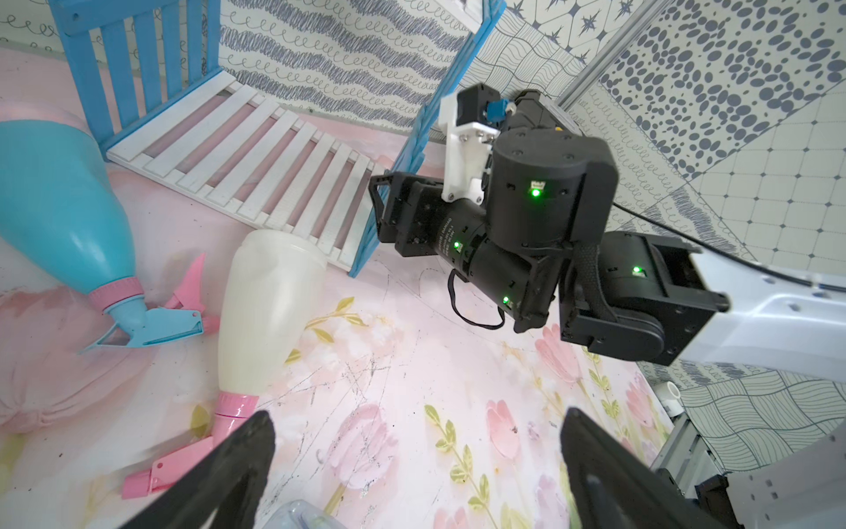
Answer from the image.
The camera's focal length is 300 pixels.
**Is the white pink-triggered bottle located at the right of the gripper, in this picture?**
no

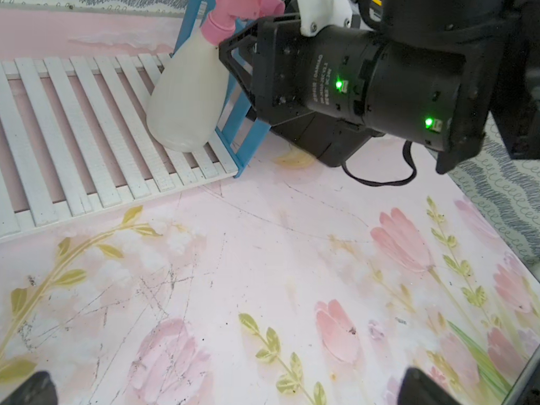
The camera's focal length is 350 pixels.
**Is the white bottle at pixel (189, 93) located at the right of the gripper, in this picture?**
no

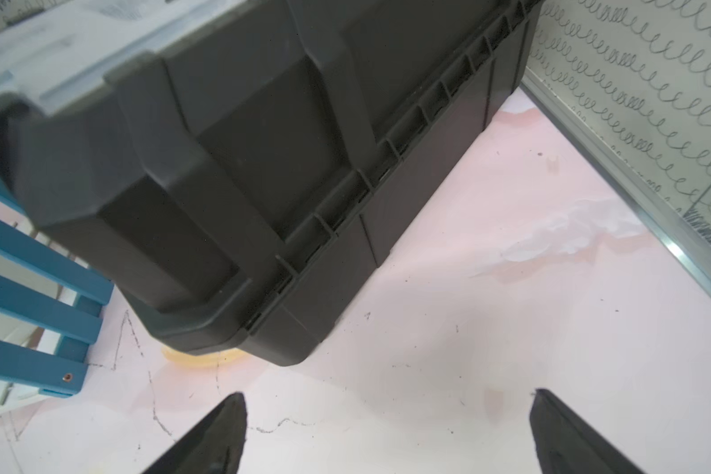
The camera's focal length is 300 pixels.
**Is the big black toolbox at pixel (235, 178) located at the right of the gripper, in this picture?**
no

